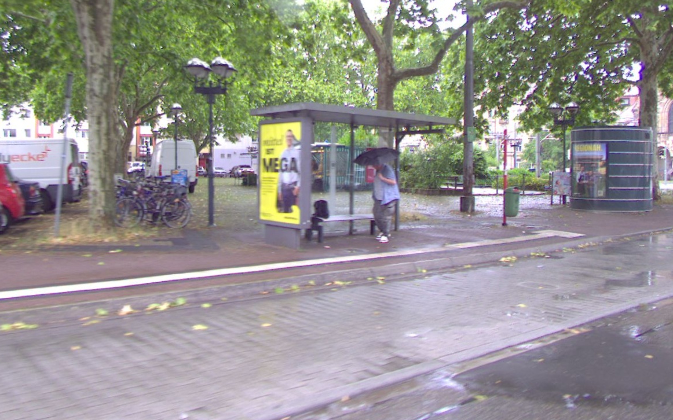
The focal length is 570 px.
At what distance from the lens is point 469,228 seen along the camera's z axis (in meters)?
14.3

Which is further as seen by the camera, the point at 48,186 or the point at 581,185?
the point at 581,185

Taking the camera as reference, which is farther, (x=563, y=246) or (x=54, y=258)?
(x=563, y=246)

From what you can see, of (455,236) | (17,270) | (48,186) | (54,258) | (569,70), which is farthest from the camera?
(569,70)

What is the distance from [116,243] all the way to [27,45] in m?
23.0

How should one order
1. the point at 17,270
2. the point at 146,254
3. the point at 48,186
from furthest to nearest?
the point at 48,186 > the point at 146,254 > the point at 17,270

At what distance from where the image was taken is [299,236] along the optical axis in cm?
1004

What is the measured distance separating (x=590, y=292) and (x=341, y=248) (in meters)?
12.6

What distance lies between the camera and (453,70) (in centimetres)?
2548

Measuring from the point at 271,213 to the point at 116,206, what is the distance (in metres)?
4.74

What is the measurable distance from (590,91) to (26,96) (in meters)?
40.6

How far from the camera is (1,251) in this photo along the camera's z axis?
8.39m

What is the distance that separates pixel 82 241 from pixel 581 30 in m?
25.2

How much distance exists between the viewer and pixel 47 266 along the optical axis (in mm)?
7413

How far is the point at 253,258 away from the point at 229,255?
1.50 feet

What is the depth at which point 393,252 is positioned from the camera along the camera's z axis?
33.3ft

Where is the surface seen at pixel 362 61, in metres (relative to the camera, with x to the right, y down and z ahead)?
(0.84, -4.87, 19.46)

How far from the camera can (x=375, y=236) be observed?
1219 centimetres

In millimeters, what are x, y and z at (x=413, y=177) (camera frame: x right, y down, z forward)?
(3822, -1617, 29859)

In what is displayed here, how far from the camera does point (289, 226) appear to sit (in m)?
10.1

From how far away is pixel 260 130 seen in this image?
416 inches

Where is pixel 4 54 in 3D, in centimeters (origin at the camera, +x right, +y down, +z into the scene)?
(-1839, -829, 2951)

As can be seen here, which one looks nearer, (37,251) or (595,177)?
(37,251)
